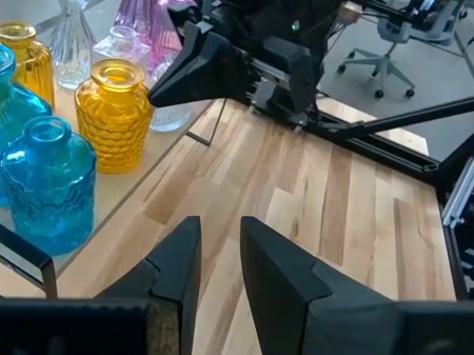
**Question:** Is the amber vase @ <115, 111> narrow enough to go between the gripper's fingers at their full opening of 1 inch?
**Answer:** No

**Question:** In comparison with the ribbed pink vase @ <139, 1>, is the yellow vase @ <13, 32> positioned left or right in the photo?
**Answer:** Left

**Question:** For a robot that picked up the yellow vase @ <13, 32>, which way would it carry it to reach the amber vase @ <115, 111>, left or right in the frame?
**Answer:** Right

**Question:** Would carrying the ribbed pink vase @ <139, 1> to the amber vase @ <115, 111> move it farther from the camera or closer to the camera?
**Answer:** Closer

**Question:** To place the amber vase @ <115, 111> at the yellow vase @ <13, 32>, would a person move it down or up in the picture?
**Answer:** Up

